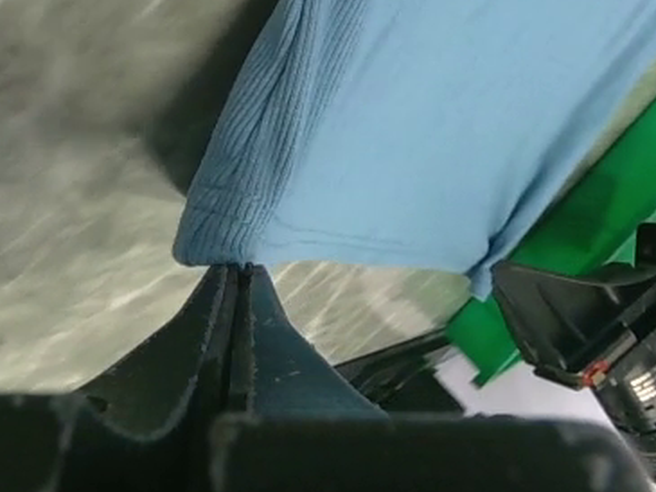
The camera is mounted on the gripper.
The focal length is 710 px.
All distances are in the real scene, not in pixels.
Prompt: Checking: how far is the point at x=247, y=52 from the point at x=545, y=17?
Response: Roughly 16.4 centimeters in a straight line.

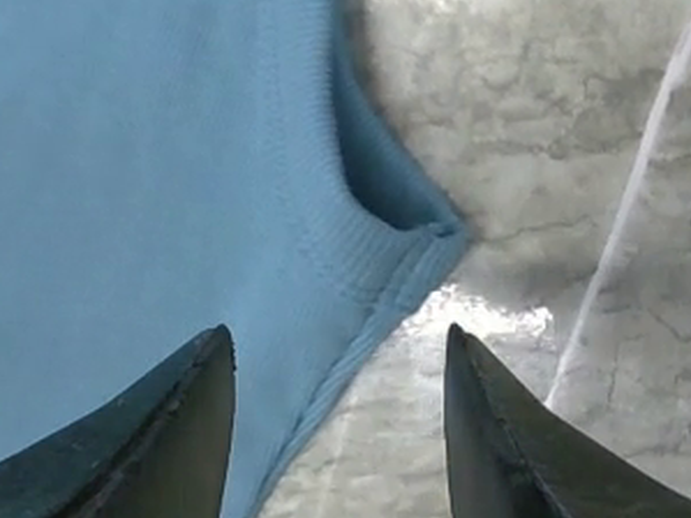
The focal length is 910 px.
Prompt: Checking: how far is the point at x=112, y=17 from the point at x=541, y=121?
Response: Roughly 9.9 centimeters in a straight line.

